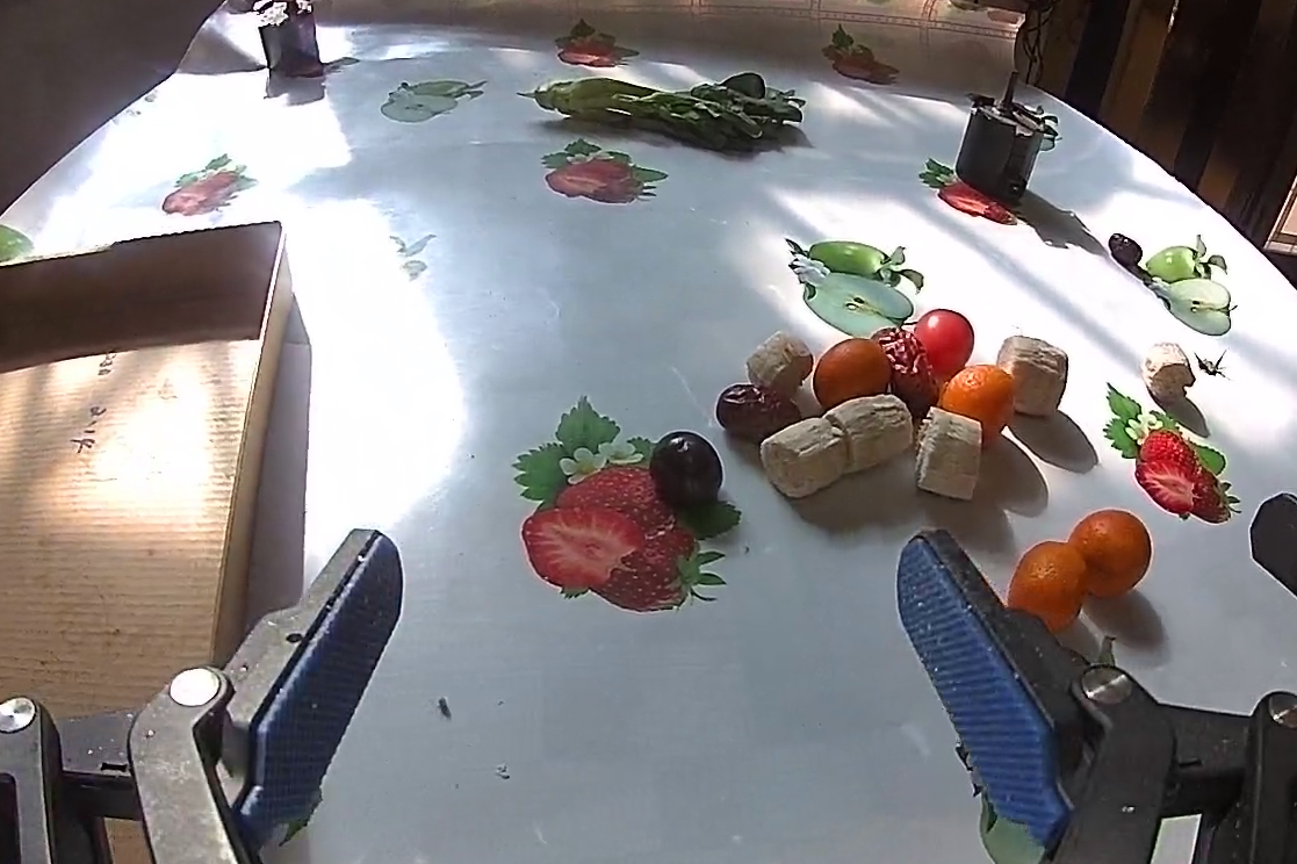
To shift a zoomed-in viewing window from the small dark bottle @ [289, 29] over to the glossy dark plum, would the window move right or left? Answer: right
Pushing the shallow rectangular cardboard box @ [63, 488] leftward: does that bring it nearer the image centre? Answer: no
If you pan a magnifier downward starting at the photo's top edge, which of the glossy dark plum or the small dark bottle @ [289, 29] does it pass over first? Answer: the small dark bottle
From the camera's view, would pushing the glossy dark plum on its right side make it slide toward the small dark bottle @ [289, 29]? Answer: yes
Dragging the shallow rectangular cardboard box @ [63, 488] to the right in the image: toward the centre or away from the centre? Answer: toward the centre
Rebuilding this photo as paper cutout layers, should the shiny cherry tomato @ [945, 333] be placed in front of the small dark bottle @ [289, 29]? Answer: yes
